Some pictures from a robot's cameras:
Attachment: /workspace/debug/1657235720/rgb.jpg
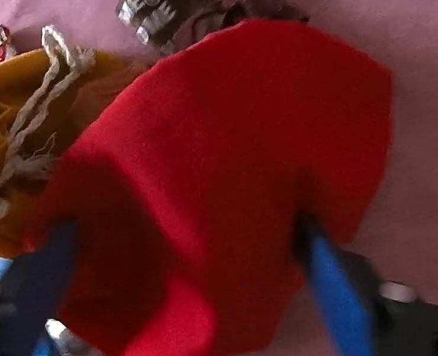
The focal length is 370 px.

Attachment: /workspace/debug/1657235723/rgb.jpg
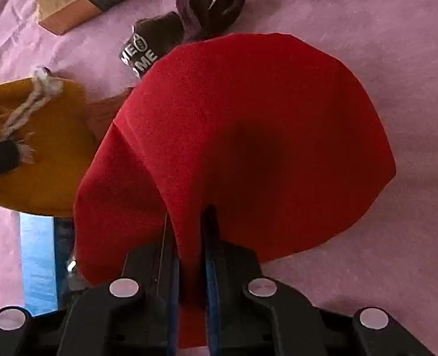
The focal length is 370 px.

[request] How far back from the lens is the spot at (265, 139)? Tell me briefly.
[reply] 0.109 m or so.
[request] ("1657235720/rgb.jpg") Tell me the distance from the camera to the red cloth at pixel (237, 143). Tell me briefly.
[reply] Roughly 0.096 m from the viewpoint.
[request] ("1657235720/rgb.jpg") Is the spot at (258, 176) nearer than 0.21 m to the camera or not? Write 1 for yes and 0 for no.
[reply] 1
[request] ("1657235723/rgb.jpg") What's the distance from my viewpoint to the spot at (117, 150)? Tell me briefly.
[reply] Roughly 0.119 m from the viewpoint.
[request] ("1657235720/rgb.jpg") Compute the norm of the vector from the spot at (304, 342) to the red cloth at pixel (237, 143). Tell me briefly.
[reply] Straight line: 0.134 m.
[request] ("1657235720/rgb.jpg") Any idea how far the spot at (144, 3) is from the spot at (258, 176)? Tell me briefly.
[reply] Just about 0.131 m.
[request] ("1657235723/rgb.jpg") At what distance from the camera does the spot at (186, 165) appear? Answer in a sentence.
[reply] The spot at (186, 165) sits about 0.095 m away.
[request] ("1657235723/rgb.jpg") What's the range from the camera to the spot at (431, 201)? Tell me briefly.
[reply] 0.210 m, roughly.
